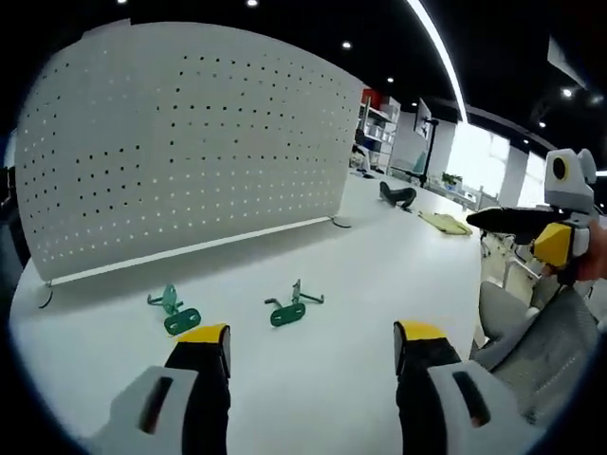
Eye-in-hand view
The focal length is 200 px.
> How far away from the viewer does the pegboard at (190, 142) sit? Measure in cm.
22.7 cm.
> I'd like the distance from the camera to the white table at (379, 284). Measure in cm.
30.8 cm.
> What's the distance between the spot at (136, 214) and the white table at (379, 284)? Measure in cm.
39.8 cm.
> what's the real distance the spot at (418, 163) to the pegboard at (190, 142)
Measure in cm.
206.3 cm.
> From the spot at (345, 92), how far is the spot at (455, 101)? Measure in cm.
507.6 cm.
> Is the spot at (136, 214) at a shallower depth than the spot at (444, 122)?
Yes.
